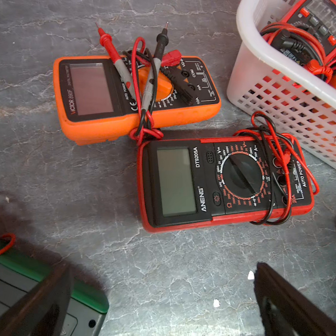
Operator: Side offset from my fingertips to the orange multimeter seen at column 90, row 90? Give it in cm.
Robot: Left: 6.8 cm.
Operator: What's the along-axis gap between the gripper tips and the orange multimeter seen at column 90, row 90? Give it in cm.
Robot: 12.8 cm.
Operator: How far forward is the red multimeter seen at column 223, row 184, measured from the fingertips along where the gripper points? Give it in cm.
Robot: 10.2 cm.
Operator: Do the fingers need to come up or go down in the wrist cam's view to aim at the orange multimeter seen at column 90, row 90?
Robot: Up.
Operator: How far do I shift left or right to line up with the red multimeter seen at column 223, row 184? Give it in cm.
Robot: Right: 6.3 cm.
